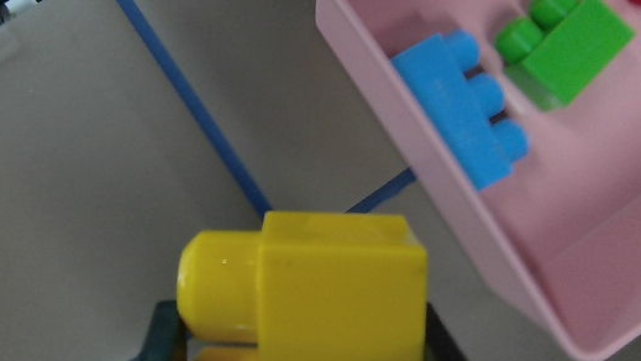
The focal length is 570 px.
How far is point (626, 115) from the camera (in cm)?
36.1
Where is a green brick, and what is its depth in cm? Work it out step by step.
Position in the image: (563, 62)
Edge pixels: (518, 84), (601, 1)
Span in pixels = sqrt((601 - 518)^2 + (84 - 1)^2) = 117 px
True span: about 7.1 cm
Distance from the camera = focal length * true span / span in pixels = 570 * 7.1 / 117 = 34.6 cm
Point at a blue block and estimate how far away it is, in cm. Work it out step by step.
Position in the image: (462, 105)
Edge pixels: (425, 39), (511, 169)
Span in pixels = sqrt((511 - 425)^2 + (169 - 39)^2) = 156 px
True span: about 9.7 cm
Distance from the camera = focal length * true span / span in pixels = 570 * 9.7 / 156 = 35.4 cm
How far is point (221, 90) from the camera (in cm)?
38.5
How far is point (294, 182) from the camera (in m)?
0.377
